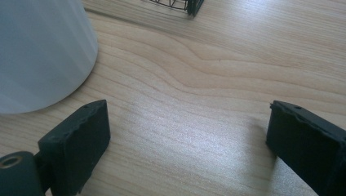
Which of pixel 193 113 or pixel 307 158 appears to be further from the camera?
pixel 193 113

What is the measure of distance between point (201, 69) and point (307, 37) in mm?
90

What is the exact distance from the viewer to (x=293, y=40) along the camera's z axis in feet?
0.441

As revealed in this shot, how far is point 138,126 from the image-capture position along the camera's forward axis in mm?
103

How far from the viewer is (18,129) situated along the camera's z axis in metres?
0.101

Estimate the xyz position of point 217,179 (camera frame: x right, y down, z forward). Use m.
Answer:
(0.023, 0.041, 0.090)

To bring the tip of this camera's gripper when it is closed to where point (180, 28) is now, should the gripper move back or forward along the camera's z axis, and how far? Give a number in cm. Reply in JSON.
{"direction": "forward", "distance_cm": 2.7}

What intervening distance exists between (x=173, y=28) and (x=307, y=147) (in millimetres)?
116

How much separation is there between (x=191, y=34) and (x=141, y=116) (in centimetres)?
7.6

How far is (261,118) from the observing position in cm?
10.5

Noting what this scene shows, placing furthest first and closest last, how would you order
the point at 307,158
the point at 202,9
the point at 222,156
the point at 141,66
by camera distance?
the point at 202,9, the point at 141,66, the point at 222,156, the point at 307,158

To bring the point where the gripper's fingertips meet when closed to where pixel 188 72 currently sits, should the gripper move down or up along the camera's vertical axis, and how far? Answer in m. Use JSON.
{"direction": "up", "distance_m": 0.024}

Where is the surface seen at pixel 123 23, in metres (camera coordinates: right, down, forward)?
(-0.040, -0.060, 0.143)

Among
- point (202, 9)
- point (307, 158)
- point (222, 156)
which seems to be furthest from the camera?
point (202, 9)

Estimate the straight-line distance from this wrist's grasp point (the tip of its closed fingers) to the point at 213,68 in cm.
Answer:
3.4

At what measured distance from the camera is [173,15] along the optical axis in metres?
0.147

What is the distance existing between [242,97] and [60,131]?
9.7 cm

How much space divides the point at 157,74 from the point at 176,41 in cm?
3.3

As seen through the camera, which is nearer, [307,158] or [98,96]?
[307,158]

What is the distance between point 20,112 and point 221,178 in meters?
0.115

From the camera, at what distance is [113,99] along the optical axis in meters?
0.111

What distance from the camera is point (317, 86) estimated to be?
11.6 centimetres

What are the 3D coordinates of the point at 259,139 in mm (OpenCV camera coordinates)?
(49, 23, 99)

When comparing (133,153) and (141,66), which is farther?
(141,66)

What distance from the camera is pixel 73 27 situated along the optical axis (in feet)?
0.295

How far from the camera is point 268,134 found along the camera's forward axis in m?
0.092

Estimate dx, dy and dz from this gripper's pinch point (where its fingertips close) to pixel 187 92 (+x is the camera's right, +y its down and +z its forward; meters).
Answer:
(0.000, -0.010, 0.001)
